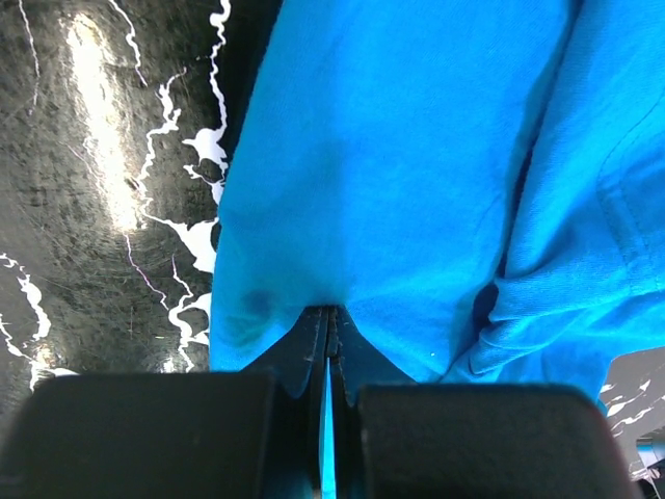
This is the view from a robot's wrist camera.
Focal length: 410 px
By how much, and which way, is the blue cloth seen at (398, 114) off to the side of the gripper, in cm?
2.0cm to the right
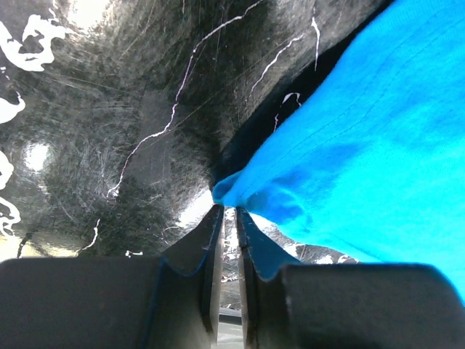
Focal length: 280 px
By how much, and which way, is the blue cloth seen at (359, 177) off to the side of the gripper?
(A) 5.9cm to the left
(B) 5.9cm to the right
B
